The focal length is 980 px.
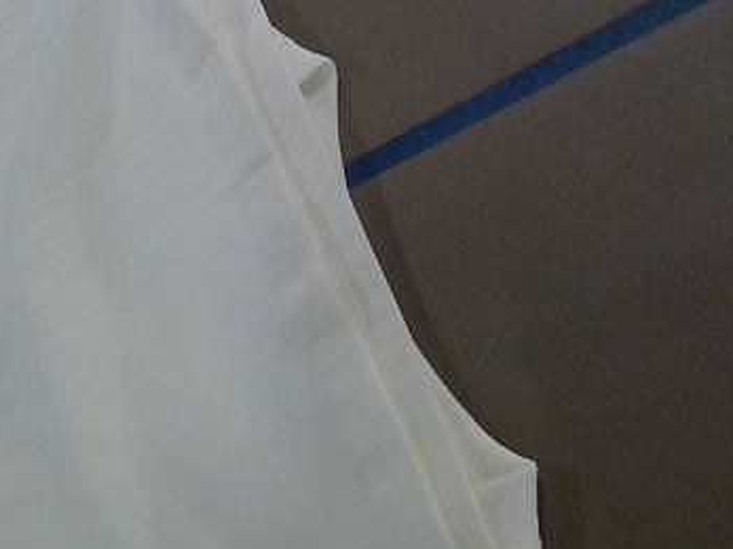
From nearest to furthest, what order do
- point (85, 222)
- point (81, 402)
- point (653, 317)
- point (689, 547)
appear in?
point (689, 547), point (653, 317), point (81, 402), point (85, 222)

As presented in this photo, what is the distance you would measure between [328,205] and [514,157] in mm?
66

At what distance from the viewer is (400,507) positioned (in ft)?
0.995

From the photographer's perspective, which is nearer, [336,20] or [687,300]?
[687,300]

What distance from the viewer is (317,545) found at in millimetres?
312

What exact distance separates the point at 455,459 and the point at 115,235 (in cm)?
16.9

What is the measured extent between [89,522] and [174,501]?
0.038m

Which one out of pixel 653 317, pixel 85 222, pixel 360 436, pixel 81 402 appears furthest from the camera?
pixel 85 222

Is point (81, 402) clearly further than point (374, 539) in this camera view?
Yes

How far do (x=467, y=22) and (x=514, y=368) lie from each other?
0.408 feet

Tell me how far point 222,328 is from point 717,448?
16.8cm

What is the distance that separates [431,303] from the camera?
1.060 ft

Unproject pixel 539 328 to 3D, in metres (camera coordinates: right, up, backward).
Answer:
(0.053, -0.017, -0.306)

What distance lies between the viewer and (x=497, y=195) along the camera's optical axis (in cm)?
32.4

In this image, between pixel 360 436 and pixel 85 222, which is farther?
pixel 85 222

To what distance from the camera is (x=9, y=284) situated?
1.319ft

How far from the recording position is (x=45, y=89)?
42.6 centimetres

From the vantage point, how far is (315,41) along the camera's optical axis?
0.373 m

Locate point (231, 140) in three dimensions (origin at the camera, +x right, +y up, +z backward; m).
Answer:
(-0.052, 0.051, -0.371)

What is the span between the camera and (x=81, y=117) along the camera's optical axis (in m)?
0.411

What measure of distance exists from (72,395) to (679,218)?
0.228m

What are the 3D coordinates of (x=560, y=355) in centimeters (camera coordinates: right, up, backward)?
(5.9, -2.5, -30.1)

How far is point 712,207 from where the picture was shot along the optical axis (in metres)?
0.294
